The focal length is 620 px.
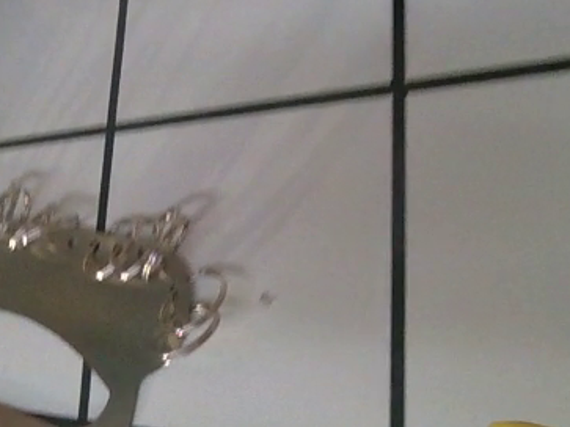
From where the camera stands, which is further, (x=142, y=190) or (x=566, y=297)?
(x=142, y=190)

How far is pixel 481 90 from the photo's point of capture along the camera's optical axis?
0.551 feet

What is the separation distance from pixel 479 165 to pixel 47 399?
0.15m

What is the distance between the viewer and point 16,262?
0.709 ft

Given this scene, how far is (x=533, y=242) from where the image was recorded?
15.5 centimetres

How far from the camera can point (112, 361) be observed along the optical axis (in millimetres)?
191

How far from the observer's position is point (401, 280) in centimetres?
16.4

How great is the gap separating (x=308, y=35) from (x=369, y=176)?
0.164ft

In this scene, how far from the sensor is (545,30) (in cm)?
16.5

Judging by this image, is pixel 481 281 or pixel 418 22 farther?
pixel 418 22

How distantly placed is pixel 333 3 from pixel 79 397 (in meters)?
0.15

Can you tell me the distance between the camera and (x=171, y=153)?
0.20 meters

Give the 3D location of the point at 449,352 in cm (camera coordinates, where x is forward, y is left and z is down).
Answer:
(15.6, -4.0, 3.4)

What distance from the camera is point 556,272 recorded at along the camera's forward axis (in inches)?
5.96

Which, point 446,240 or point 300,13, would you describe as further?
point 300,13

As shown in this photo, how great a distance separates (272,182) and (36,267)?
0.09 m

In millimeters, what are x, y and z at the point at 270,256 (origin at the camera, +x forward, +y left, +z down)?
(180, 4, 13)
